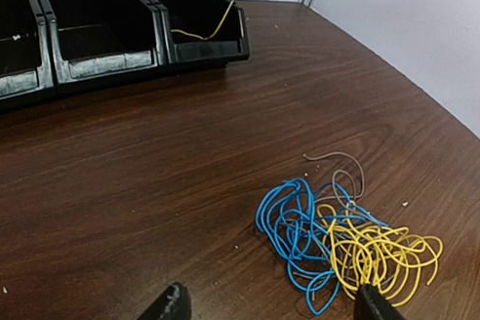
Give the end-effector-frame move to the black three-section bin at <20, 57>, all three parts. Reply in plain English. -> I'd say 0.293 m left, 0.041 m up and 0.244 m forward.
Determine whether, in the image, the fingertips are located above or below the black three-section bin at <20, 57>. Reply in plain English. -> The fingertips appear below the black three-section bin at <20, 57> in the image.
